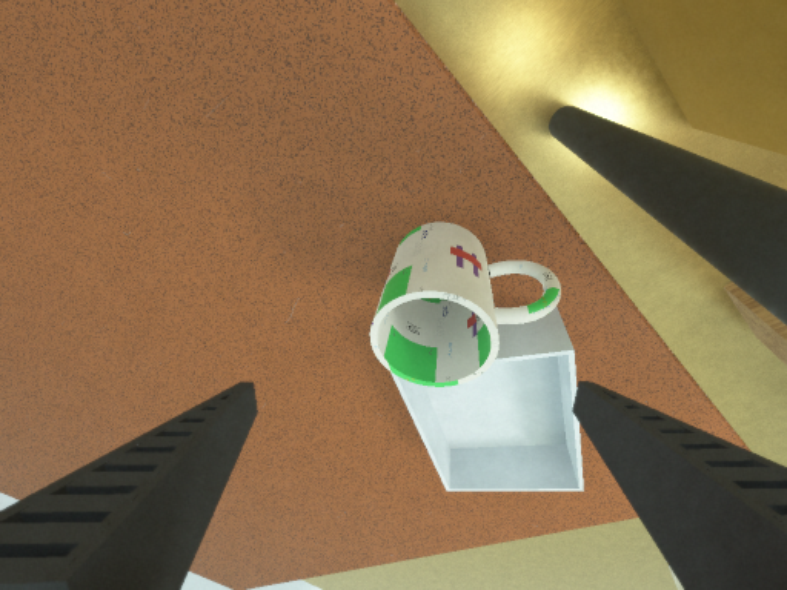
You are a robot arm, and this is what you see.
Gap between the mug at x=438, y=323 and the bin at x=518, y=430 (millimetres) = 25
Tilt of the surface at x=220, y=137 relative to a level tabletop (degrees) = 0
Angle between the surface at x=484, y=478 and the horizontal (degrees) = 90
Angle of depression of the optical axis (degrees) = 54
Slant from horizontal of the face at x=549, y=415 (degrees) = 0
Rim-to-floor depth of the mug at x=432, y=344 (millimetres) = 93
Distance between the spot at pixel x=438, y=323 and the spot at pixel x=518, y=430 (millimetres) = 207
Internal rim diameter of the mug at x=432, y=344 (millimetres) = 69
